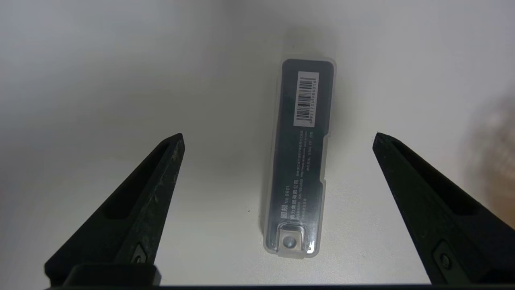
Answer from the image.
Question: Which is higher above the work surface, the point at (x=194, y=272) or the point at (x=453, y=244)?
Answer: point at (x=453, y=244)

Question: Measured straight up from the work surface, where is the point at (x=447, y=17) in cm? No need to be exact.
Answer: 0

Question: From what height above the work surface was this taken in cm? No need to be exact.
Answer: 18

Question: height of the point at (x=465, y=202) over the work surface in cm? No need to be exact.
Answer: 10

